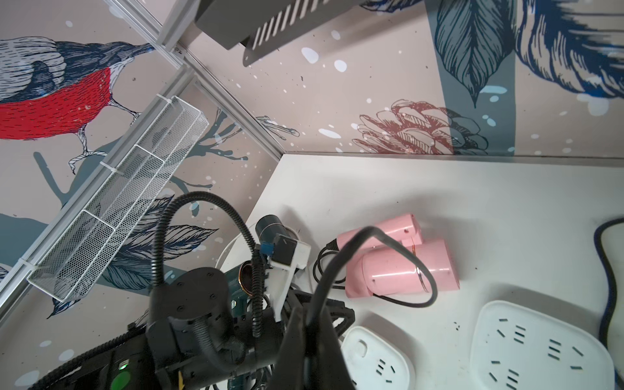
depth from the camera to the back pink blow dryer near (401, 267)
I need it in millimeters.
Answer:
It's roughly 300 millimeters from the lens.
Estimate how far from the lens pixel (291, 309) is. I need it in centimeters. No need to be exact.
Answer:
I'd say 27 centimeters.
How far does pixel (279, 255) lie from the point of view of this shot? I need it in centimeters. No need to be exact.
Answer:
27 centimeters or so.
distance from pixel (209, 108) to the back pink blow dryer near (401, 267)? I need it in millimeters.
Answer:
Around 633 millimeters.
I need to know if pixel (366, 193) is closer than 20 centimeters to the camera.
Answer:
no
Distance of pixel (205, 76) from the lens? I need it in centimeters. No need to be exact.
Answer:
It's about 60 centimeters away.
